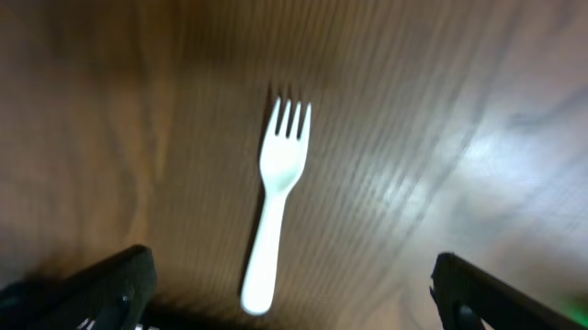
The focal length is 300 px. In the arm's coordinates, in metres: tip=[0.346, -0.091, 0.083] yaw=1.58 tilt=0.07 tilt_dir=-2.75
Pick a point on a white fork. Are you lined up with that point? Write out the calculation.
White fork: at (282, 159)
Going straight down, the gripper lands at: (295, 170)
Gap right in the image ≈ -0.007 m
Gap up in the image ≈ 0.006 m
Image right, in the arm's axes = (cos(yaw), sin(yaw)) = (cos(1.58), sin(1.58)) = (-0.009, 1.000)
Image up, in the arm's axes = (-sin(yaw), cos(yaw)) = (-1.000, -0.009)
Move = gap right × image right + gap up × image up = -0.007 × (-0.009, 1.000) + 0.006 × (-1.000, -0.009) = (-0.006, -0.007) m
Target = tip + move = (0.346, -0.091) + (-0.006, -0.007) = (0.340, -0.098) m
Distance to move = √((-0.006)² + (-0.007)²) = 0.009 m
Lined up (within 0.02 m)? 0.009 < 0.02, so yes
